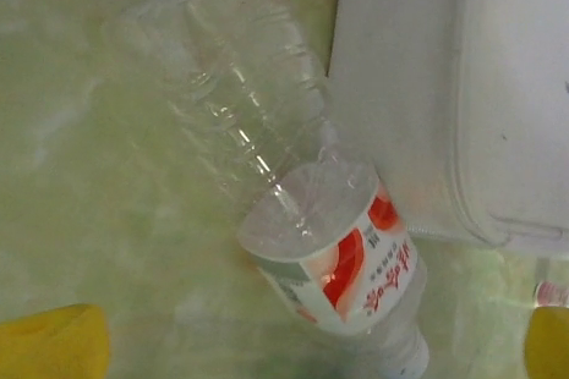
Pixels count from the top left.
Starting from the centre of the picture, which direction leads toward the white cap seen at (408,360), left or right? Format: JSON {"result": "right"}
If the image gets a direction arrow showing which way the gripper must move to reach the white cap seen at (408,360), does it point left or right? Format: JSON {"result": "right"}
